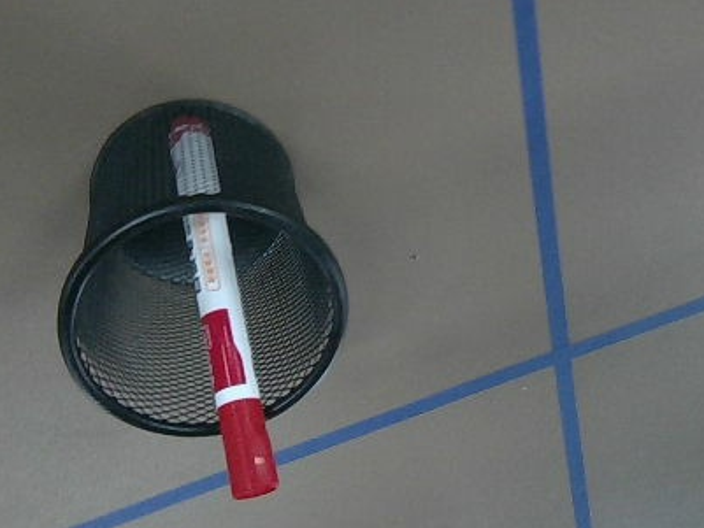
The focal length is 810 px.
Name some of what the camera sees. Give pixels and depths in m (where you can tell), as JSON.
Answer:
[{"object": "red pen", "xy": [218, 341], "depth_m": 0.254}, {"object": "mesh cup", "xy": [123, 174]}]

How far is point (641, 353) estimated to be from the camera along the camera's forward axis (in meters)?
0.46

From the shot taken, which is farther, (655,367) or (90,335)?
(655,367)

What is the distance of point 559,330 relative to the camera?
43.6 centimetres

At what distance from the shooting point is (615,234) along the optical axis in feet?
1.35

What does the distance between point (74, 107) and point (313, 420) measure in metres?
0.20

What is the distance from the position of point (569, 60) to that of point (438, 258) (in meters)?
0.11

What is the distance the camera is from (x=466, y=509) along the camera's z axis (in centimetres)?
49.2

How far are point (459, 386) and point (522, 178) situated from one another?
0.12 meters

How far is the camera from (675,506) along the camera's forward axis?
534 mm

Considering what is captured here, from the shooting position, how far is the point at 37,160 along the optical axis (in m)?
0.33

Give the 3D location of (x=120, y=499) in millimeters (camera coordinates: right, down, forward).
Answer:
(-120, 122, 430)

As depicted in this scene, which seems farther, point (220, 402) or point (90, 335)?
point (90, 335)

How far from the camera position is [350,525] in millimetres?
475

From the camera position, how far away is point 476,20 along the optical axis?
0.34 metres

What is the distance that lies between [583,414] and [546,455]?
0.03m

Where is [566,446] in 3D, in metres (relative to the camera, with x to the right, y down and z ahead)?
(0.129, 0.110, 0.482)

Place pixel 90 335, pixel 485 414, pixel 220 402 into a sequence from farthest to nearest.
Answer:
pixel 485 414 > pixel 90 335 > pixel 220 402
